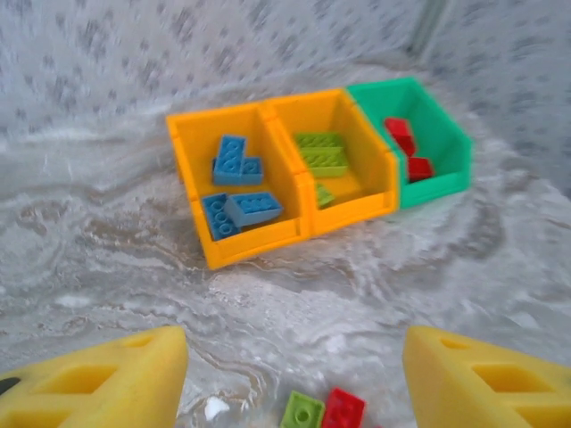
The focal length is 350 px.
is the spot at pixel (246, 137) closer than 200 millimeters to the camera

No

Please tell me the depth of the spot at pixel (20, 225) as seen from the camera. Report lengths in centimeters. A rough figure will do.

The depth is 39 centimeters.

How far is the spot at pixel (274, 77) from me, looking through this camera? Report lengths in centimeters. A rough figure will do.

The depth is 60 centimeters.

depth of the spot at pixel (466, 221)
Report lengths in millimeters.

484 millimeters from the camera.

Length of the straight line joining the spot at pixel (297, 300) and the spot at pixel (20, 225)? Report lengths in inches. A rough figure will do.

I'd say 13 inches.

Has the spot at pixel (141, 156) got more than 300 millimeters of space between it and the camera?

Yes

